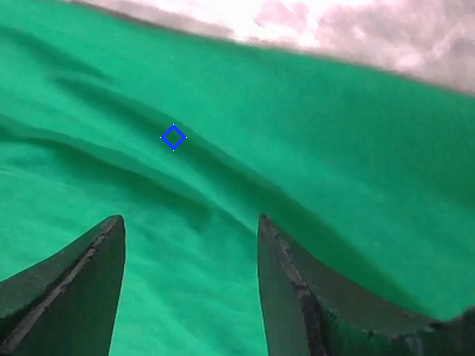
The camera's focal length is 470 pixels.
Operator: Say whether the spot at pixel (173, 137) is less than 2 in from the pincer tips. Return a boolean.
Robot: false
